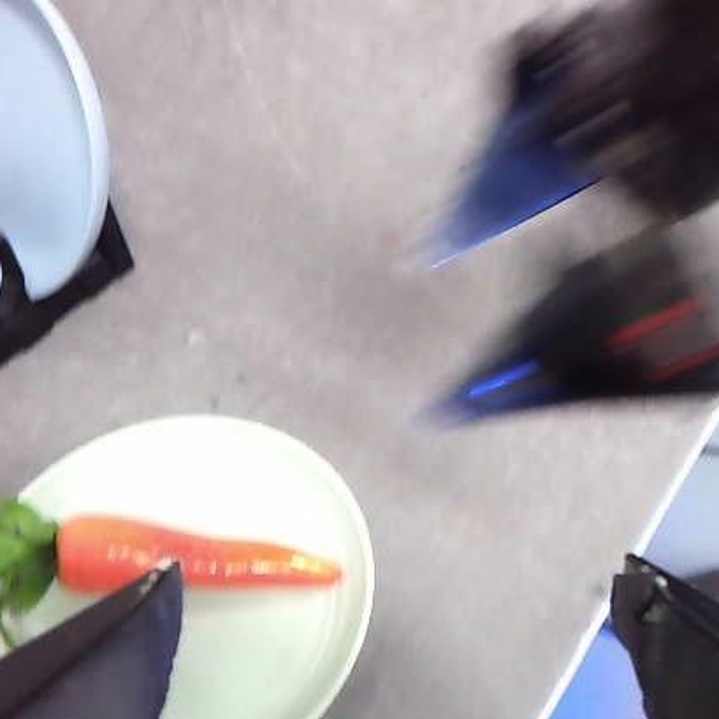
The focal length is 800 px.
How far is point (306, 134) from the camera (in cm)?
62.8
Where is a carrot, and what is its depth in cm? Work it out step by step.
Position in the image: (104, 552)
Edge pixels: (57, 552), (306, 552)
Apparent span = 306 - 57 = 249 px
Actual span ~ 12.0 cm
Distance = focal length * actual span / apparent span = 800 * 12.0 / 249 = 38.6 cm
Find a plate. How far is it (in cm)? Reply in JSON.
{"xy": [266, 654], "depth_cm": 39.6}
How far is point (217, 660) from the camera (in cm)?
39.5
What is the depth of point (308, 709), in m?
0.379
